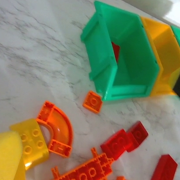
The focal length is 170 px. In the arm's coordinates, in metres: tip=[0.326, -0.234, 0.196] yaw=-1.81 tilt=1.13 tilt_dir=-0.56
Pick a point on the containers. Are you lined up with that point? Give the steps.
Containers: at (138, 66)
Where the gripper would land, going straight down: (32, 164)
Gap right in the image ~ 0.175 m
Gap up in the image ~ 0.210 m
Image right, in the arm's axes = (cos(yaw), sin(yaw)) = (cos(-1.81), sin(-1.81)) = (-0.237, -0.972)
Image up, in the arm's axes = (-sin(yaw), cos(yaw)) = (0.972, -0.237)
Move = gap right * image right + gap up * image up = 0.175 * (-0.237, -0.972) + 0.210 * (0.972, -0.237) = (0.163, -0.220) m
New position = tip + move = (0.326, -0.234) + (0.163, -0.220) = (0.489, -0.454) m
Length of the move = sqrt(0.163**2 + (-0.220)**2) = 0.274 m
Lined up (within 0.02 m)? 0.274 >= 0.02, so no
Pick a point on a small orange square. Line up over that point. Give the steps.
Small orange square: at (93, 101)
Where the gripper would land, going straight down: (32, 164)
Gap right in the image ~ 0.082 m
Gap up in the image ~ 0.111 m
Image right, in the arm's axes = (cos(yaw), sin(yaw)) = (cos(-1.81), sin(-1.81)) = (-0.237, -0.972)
Image up, in the arm's axes = (-sin(yaw), cos(yaw)) = (0.972, -0.237)
Move = gap right * image right + gap up * image up = 0.082 * (-0.237, -0.972) + 0.111 * (0.972, -0.237) = (0.088, -0.106) m
New position = tip + move = (0.326, -0.234) + (0.088, -0.106) = (0.414, -0.340) m
Length of the move = sqrt(0.088**2 + (-0.106)**2) = 0.138 m
Already lined up (within 0.02 m)? 0.138 >= 0.02, so no
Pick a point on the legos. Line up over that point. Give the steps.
Legos: at (86, 172)
Where the gripper would land, going straight down: (32, 164)
Gap right in the image ~ 0.074 m
Gap up in the image ~ -0.007 m
Image right, in the arm's axes = (cos(yaw), sin(yaw)) = (cos(-1.81), sin(-1.81)) = (-0.237, -0.972)
Image up, in the arm's axes = (-sin(yaw), cos(yaw)) = (0.972, -0.237)
Move = gap right * image right + gap up * image up = 0.074 * (-0.237, -0.972) + (-0.007) * (0.972, -0.237) = (-0.024, -0.070) m
New position = tip + move = (0.326, -0.234) + (-0.024, -0.070) = (0.302, -0.304) m
Length of the move = sqrt((-0.024)**2 + (-0.070)**2) = 0.074 m
Already lined up (within 0.02 m)? 0.074 >= 0.02, so no
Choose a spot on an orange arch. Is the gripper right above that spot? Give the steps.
Orange arch: at (56, 125)
Where the gripper would land, going straight down: (32, 164)
Gap right in the image ~ 0.024 m
Gap up in the image ~ 0.055 m
Image right, in the arm's axes = (cos(yaw), sin(yaw)) = (cos(-1.81), sin(-1.81)) = (-0.237, -0.972)
Image up, in the arm's axes = (-sin(yaw), cos(yaw)) = (0.972, -0.237)
Move = gap right * image right + gap up * image up = 0.024 * (-0.237, -0.972) + 0.055 * (0.972, -0.237) = (0.048, -0.036) m
New position = tip + move = (0.326, -0.234) + (0.048, -0.036) = (0.374, -0.270) m
Length of the move = sqrt(0.048**2 + (-0.036)**2) = 0.060 m
Lined up (within 0.02 m)? 0.060 >= 0.02, so no
